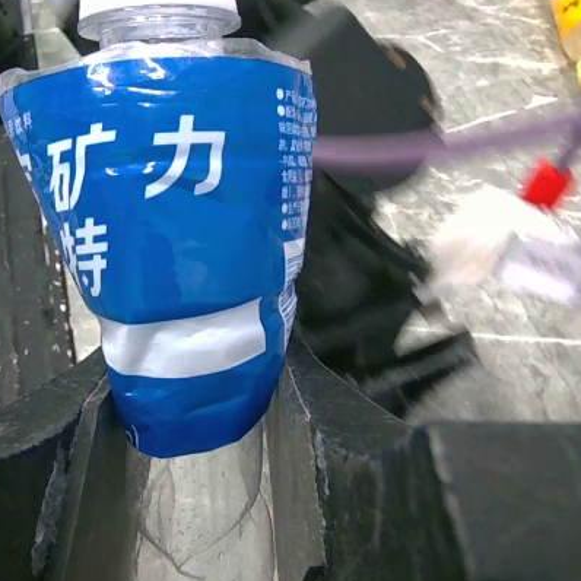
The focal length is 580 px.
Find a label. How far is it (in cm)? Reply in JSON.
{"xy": [168, 162], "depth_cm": 8.8}
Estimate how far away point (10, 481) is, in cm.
5.1
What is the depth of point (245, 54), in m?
0.10
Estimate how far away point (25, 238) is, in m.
0.48
